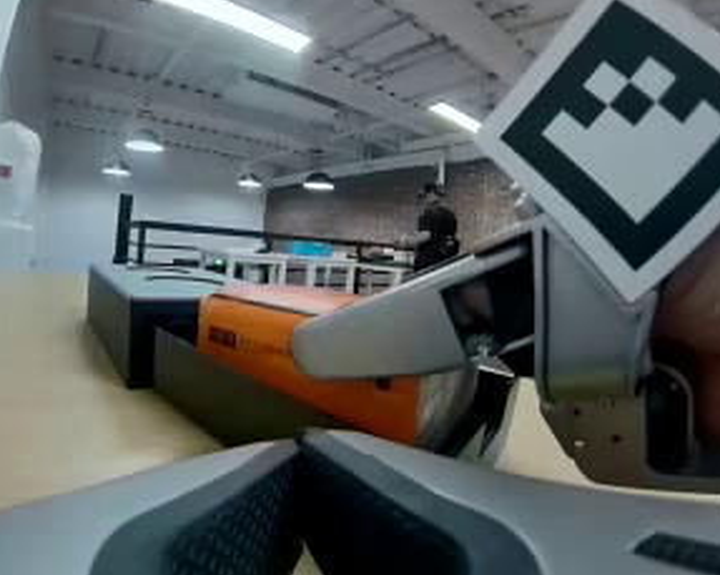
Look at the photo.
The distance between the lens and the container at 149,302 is 10.0 in.
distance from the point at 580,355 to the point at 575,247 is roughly 1.1 in
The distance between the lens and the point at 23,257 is 51.4 in.
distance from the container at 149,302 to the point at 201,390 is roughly 3.5 in
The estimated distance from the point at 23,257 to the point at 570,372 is 77.9 in.
